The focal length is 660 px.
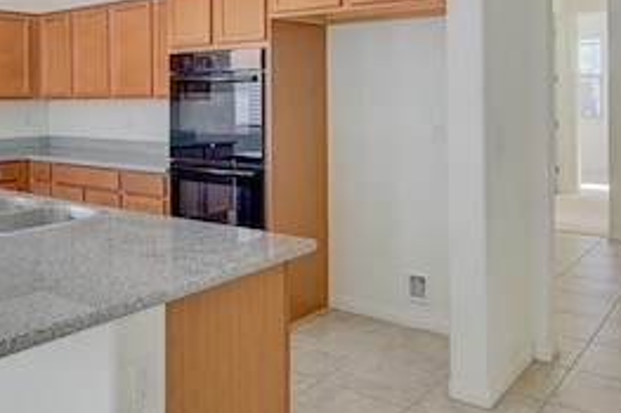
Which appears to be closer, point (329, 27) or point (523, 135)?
point (523, 135)

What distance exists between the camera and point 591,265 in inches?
225

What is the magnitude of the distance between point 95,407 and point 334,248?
2.93 metres

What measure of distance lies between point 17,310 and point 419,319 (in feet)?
10.1

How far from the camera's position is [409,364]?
3731 mm

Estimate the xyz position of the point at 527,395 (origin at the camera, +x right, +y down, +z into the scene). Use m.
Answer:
(0.97, 0.84, 3.43)

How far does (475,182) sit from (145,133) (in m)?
3.20

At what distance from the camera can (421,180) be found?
4.13 metres

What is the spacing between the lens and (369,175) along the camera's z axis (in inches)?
171

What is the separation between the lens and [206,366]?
2012 millimetres

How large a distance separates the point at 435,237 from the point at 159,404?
8.52 feet

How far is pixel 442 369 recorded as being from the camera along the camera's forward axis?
3.68m

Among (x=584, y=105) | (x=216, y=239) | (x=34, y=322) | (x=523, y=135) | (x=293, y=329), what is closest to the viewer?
(x=34, y=322)

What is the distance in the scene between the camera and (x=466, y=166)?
313cm

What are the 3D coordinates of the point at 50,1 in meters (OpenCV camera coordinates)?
(-2.53, -1.99, 5.97)

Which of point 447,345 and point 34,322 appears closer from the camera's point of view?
point 34,322

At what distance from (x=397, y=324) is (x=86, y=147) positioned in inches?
127

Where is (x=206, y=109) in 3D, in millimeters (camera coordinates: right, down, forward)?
(-702, -654, 4334)

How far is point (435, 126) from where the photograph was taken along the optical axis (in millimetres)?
4006

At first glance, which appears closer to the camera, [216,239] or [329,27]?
[216,239]

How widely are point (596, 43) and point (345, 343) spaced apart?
310 inches

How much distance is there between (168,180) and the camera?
15.0 ft

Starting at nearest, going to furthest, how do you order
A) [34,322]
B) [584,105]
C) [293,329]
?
[34,322], [293,329], [584,105]
